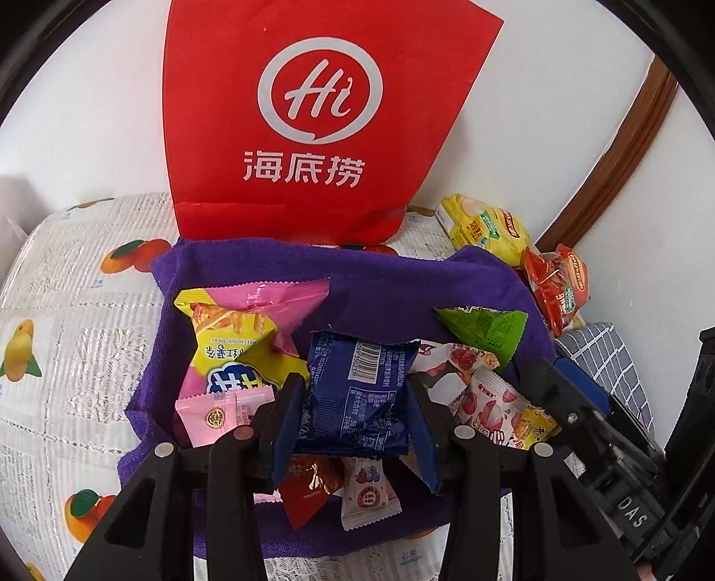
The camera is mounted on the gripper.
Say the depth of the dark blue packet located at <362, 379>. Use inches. Maybe 4.6in.
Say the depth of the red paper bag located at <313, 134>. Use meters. Looks like 0.167m.
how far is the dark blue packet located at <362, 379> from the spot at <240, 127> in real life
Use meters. Approximately 0.181m.
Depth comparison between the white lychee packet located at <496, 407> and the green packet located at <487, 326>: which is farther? Farther: the green packet
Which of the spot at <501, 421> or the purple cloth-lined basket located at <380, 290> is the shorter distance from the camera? I'd say the spot at <501, 421>.
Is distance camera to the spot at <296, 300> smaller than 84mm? No
